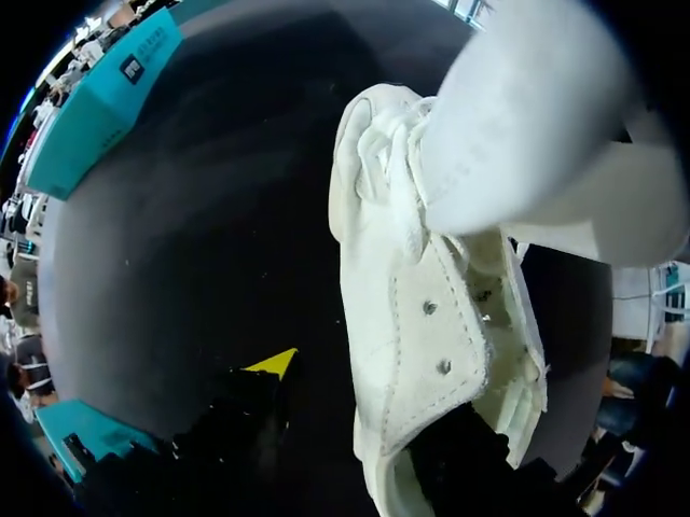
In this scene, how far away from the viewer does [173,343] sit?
148mm

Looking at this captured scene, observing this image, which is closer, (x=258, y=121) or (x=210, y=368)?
(x=210, y=368)

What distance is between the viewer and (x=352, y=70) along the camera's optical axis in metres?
0.180

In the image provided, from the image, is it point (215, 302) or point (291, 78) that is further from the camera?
point (291, 78)

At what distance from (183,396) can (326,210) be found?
20.6cm

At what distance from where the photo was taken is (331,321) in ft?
0.494

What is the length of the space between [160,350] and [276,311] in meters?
0.128

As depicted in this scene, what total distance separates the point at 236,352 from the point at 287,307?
0.179 feet

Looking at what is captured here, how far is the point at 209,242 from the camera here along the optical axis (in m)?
0.158

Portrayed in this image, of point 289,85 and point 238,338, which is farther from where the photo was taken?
point 289,85

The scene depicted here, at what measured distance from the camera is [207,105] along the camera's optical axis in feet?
0.583

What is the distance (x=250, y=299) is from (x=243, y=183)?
0.092 metres

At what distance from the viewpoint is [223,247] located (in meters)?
0.157

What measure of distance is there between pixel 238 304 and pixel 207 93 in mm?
255

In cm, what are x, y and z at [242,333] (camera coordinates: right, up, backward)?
(-7.4, -5.1, -14.9)

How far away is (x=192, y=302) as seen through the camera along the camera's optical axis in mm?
152

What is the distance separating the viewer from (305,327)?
5.91 inches

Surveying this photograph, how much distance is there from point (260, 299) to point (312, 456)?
0.137 m

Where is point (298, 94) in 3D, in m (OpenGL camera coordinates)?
(-0.044, 0.166, -0.175)

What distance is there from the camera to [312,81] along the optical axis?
0.178 metres

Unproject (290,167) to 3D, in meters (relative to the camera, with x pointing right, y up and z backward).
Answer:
(-0.041, 0.076, -0.165)
